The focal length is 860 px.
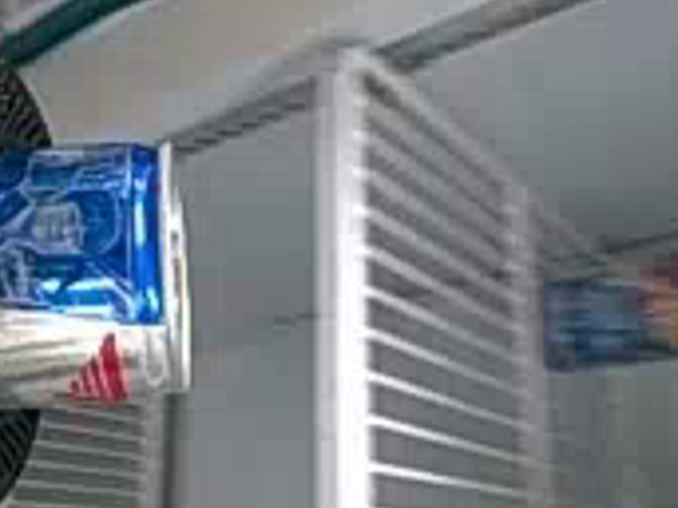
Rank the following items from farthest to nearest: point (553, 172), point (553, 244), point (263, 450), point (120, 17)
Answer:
point (263, 450) > point (553, 244) > point (553, 172) > point (120, 17)

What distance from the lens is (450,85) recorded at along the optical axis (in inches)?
16.02

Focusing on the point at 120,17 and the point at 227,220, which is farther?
the point at 227,220

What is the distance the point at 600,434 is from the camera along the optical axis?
0.578m

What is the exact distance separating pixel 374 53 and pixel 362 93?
1.8 cm

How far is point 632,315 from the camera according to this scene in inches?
17.10

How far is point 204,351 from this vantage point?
0.826 meters

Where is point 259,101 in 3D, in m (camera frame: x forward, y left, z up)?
(0.416, 0.038, 0.073)

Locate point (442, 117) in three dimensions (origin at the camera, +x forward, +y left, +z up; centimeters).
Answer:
(42.5, -5.0, 6.7)

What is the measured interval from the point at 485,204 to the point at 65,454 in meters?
0.470

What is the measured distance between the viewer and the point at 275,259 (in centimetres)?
61.5

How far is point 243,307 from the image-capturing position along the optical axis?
0.708 meters

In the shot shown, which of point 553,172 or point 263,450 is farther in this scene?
point 263,450

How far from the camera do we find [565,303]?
0.456 meters

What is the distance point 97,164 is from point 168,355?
0.116ft

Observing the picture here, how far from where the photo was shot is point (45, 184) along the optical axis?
14.7 centimetres

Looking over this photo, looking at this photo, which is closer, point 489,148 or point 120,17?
point 120,17

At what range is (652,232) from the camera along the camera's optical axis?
1.917 feet

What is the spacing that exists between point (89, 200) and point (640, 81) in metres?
0.327

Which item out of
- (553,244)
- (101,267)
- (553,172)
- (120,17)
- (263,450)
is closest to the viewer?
(101,267)

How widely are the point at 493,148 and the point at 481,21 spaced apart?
112mm

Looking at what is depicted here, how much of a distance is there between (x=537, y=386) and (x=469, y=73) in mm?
160

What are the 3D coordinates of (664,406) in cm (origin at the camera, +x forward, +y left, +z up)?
(58.2, -21.9, -10.3)
